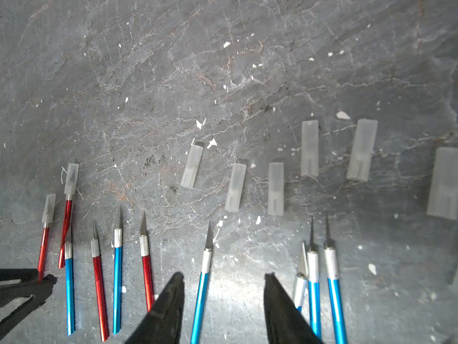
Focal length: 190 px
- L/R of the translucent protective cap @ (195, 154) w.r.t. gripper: Left.
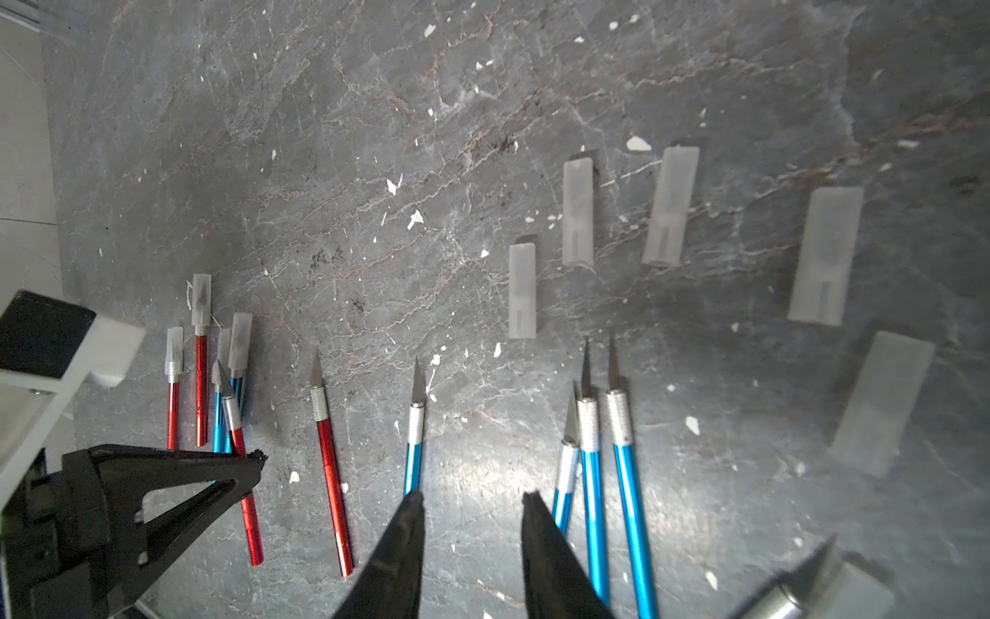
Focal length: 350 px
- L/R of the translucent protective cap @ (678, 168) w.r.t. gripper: Right.
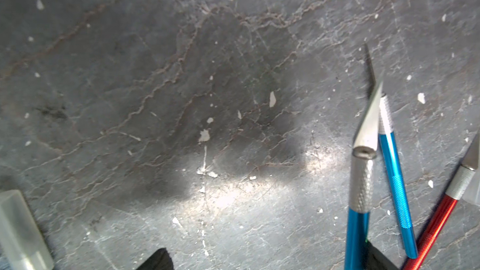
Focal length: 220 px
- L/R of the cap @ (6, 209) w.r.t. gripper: Left.
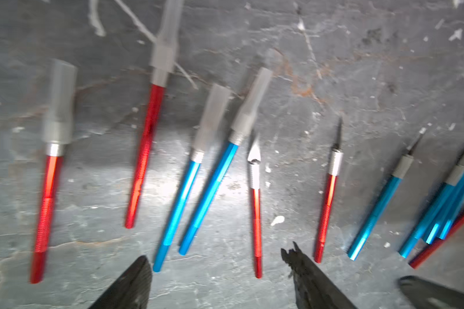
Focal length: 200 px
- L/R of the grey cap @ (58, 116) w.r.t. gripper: Left.
